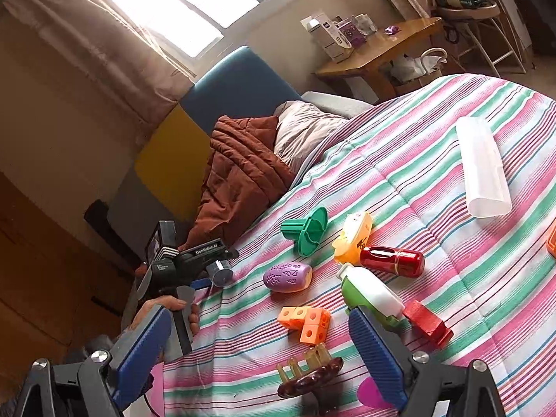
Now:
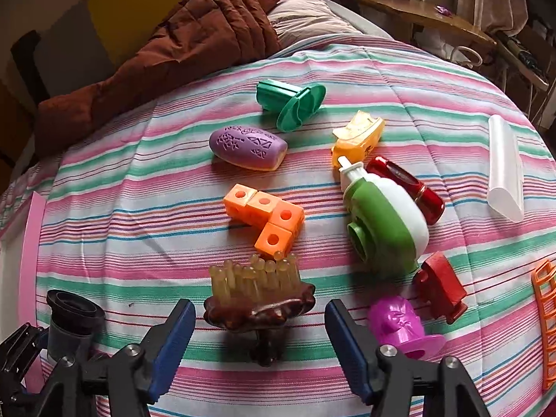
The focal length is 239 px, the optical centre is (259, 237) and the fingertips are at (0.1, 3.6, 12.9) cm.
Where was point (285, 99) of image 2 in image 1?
[299, 233]
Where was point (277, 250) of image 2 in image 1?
[311, 339]
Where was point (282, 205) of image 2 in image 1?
[310, 311]
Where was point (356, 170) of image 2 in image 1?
[345, 270]
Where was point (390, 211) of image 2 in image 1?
[359, 296]
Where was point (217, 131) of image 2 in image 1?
[266, 273]
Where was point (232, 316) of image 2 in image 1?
[287, 387]
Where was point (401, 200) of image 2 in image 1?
[367, 283]
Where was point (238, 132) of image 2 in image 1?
[277, 270]
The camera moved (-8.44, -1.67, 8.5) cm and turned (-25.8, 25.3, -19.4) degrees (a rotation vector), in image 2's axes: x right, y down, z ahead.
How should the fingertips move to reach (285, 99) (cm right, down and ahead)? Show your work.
Match in image 1: (299, 233)
Lens distortion: large, but it mostly cancels out here
Corrected for the turn = (299, 233) rotated by (25.8, -25.3, 19.4) degrees = (210, 112)
Disparity in x = 210 - 285 = -75 px
Pixels from centre = 210 - 259 = -49 px
Depth = (focal length * move right - pixels from centre * move ahead) / disparity = (239 * (-8.44) - (-49) * 8.5) / (-75) = (-2017.16 - (-416.5)) / (-75) = -1600.66 / (-75) = 21.3 cm
Right of the camera ≈ 2.7 cm
Down from the camera ≈ -14.2 cm
From the fingertips = (right, down, depth) - fingertips = (2.7, -14.2, 21.3) - (0.1, 3.6, 12.9) = (2.6, -17.8, 8.4) cm
Would closing now pinch that exact spot? no
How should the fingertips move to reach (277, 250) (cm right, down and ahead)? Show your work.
Match in image 1: (311, 339)
Lens distortion: small
Corrected for the turn = (311, 339) rotated by (25.8, -25.3, 19.4) degrees = (187, 220)
Disparity in x = 187 - 277 = -90 px
Pixels from centre = 187 - 259 = -72 px
Depth = (focal length * move right - pixels from centre * move ahead) / disparity = (239 * (-8.44) - (-72) * 8.5) / (-90) = (-2017.16 - (-612)) / (-90) = -1405.16 / (-90) = 15.6 cm
Right of the camera = (x - centre x) * depth / focal length = (277 - 259) * 15.6 / 239 = 1.2 cm
Down from the camera = (y - centre y) * depth / focal length = (250 - 237) * 15.6 / 239 = 0.8 cm
From the fingertips = (right, down, depth) - fingertips = (1.2, 0.8, 15.6) - (0.1, 3.6, 12.9) = (1.1, -2.8, 2.7) cm
Would closing now pinch that exact spot? no
